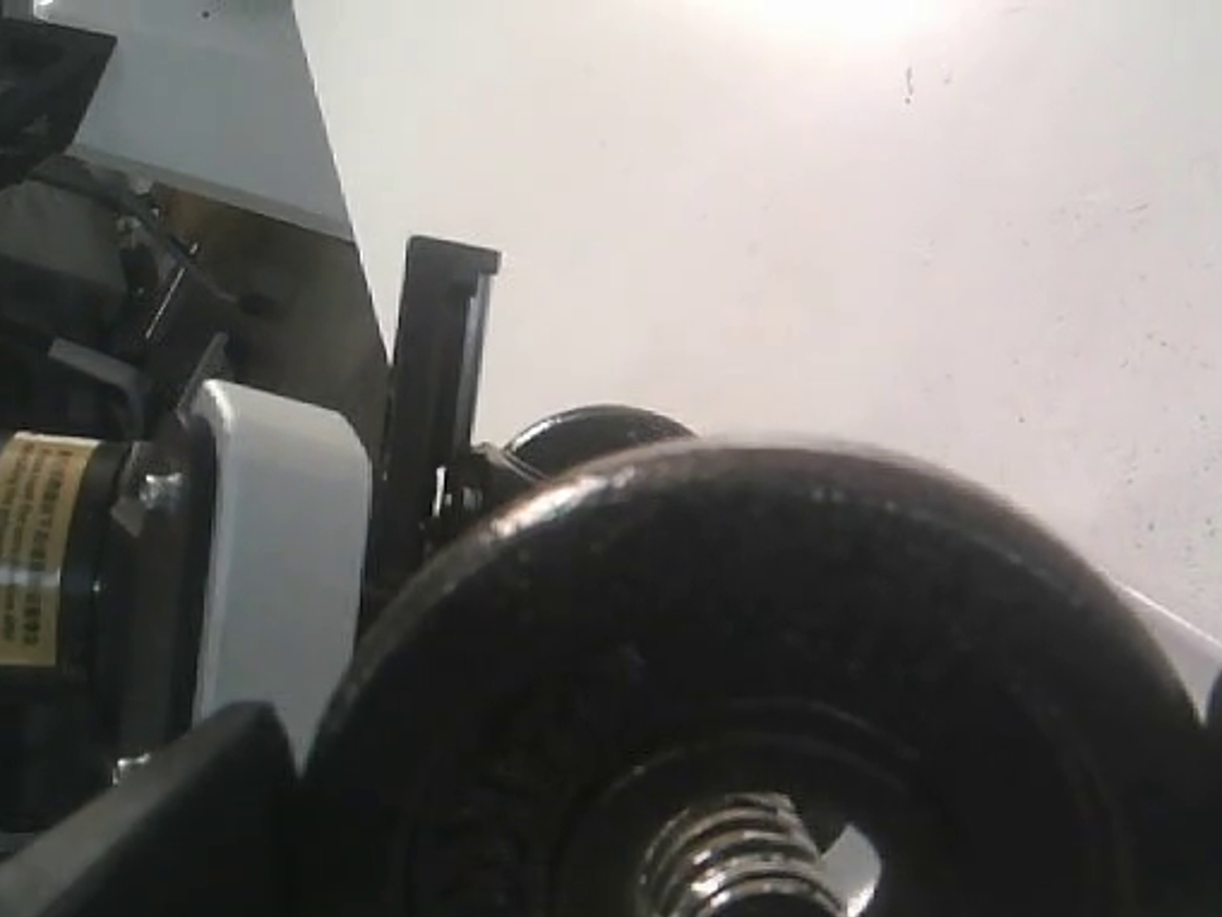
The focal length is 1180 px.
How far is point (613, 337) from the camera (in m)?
0.51
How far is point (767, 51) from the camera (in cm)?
48.4
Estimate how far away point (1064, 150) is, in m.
0.36
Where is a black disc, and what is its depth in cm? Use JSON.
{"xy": [702, 622], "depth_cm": 9.8}
